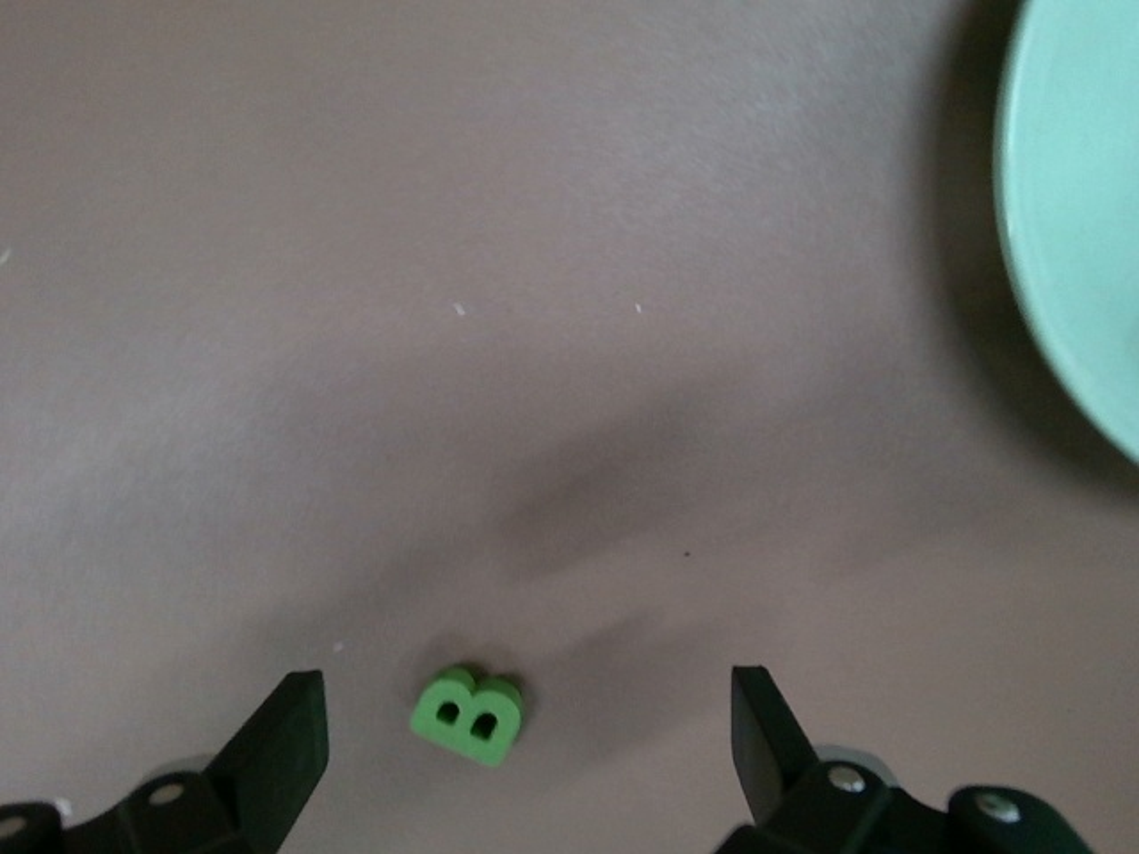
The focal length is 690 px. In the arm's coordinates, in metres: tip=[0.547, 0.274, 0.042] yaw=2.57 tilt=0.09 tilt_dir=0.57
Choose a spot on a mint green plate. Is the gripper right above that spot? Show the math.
Mint green plate: at (1070, 96)
Spot straight below the gripper: (541, 598)
Offset right in the picture ≈ 0.137 m
Offset up in the picture ≈ 0.139 m
Picture right, in the arm's axes = (cos(yaw), sin(yaw)) = (cos(2.57), sin(2.57)) = (-0.841, 0.541)
Picture up, in the arm's axes = (-sin(yaw), cos(yaw)) = (-0.541, -0.841)
Move = offset right × picture right + offset up × picture up = 0.137 × (-0.841, 0.541) + 0.139 × (-0.541, -0.841) = (-0.190, -0.043) m
Target = tip + move = (0.547, 0.274) + (-0.190, -0.043) = (0.357, 0.231) m
Distance to move = √((-0.190)² + (-0.043)²) = 0.195 m
Lined up (within 0.02 m)? 0.195 ≥ 0.02, so no
